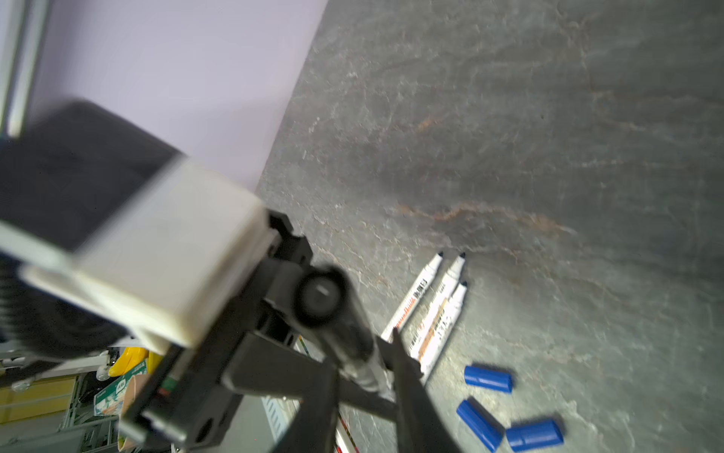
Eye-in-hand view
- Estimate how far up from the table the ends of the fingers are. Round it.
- 17 centimeters.
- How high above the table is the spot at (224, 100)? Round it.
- 11 centimeters.
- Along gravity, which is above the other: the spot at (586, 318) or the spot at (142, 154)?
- The spot at (142, 154).
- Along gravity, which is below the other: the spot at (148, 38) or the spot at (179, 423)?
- The spot at (179, 423).
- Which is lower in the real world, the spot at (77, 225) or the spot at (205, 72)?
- The spot at (205, 72).
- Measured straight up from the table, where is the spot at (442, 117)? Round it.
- 0 centimeters.
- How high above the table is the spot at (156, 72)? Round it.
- 23 centimeters.
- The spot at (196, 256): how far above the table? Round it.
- 23 centimeters.
